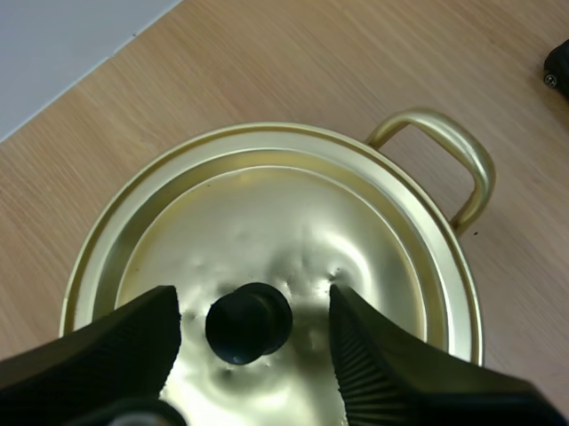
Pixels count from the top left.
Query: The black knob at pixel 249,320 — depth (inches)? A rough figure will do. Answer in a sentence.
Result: The distance between the lens and the black knob at pixel 249,320 is 5 in.
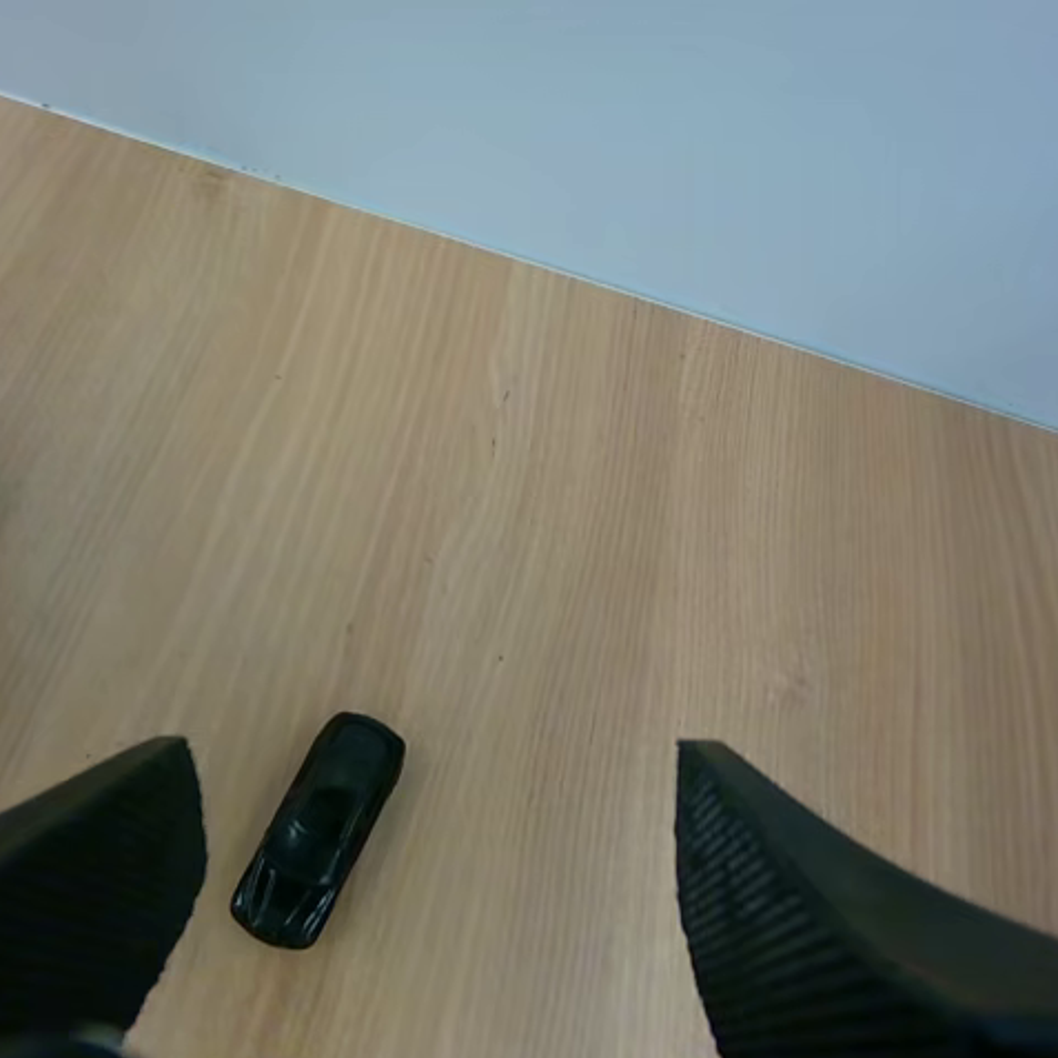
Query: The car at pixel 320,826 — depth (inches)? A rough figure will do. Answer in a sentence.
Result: The distance between the lens and the car at pixel 320,826 is 10 in.
